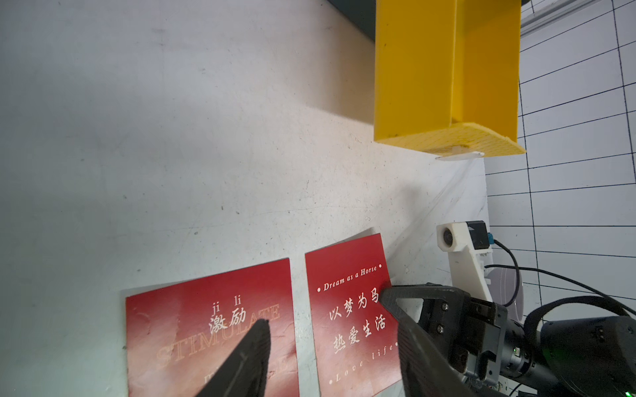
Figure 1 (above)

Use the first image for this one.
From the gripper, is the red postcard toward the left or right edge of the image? Left
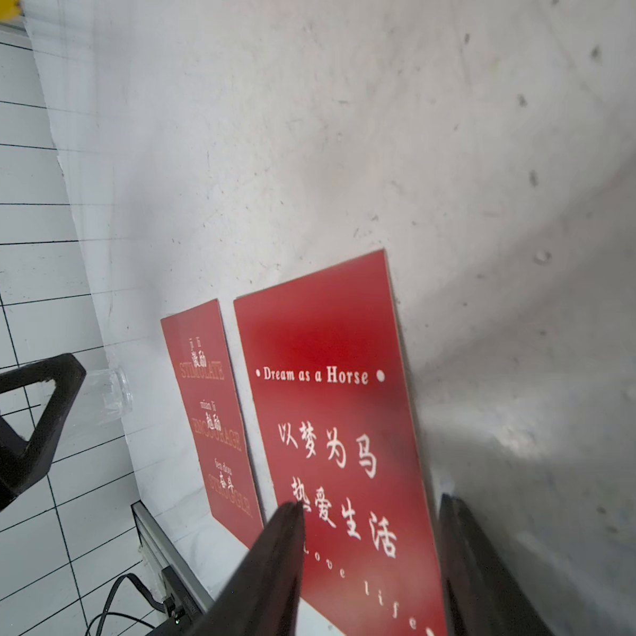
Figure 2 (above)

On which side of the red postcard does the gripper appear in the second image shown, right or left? Right
